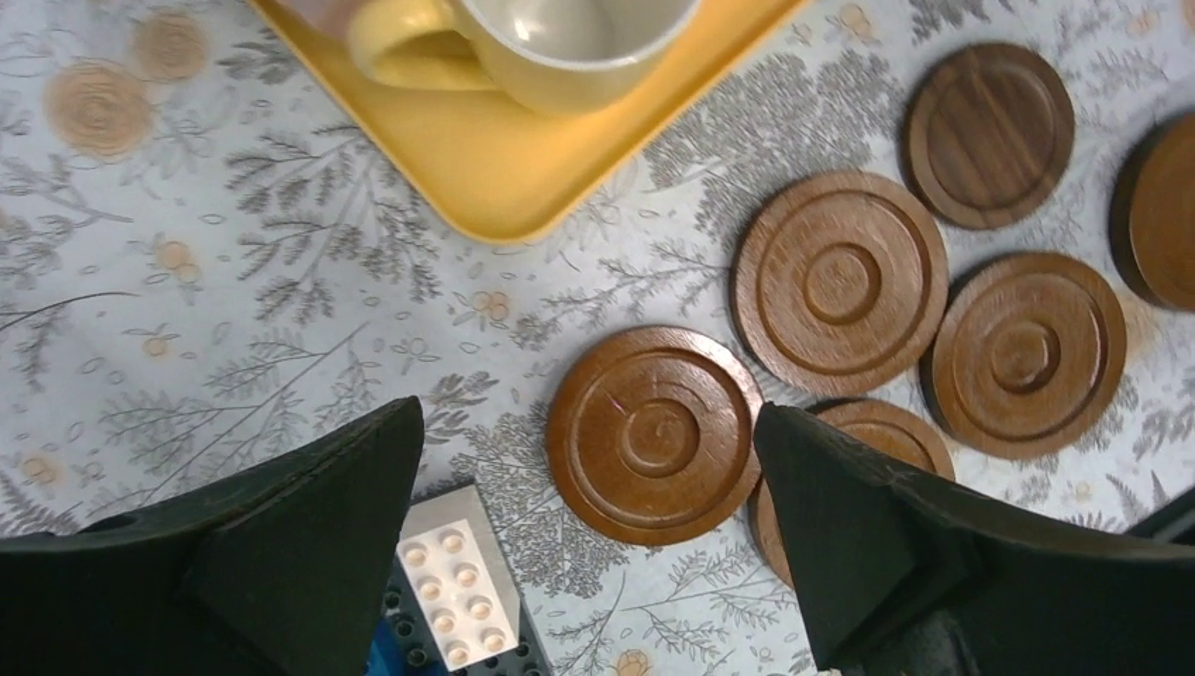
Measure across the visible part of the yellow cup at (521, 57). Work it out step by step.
Real span ≈ 9.5 cm
Edges: (353, 57), (661, 57)
Apparent span = 661 - 353 = 308 px
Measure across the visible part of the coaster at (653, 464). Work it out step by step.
Real span ≈ 10.8 cm
Edges: (651, 544), (656, 327)
Apparent span = sqrt((656 - 651)^2 + (544 - 327)^2) = 217 px
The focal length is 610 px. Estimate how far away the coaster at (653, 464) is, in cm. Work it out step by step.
Depth = focal length * real span / apparent span = 610 * 10.8 / 217 = 30.4 cm
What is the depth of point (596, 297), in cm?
29.1
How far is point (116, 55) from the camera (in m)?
0.254
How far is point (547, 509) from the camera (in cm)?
30.3
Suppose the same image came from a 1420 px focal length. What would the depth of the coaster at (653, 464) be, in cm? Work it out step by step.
Depth = focal length * real span / apparent span = 1420 * 10.8 / 217 = 70.7 cm
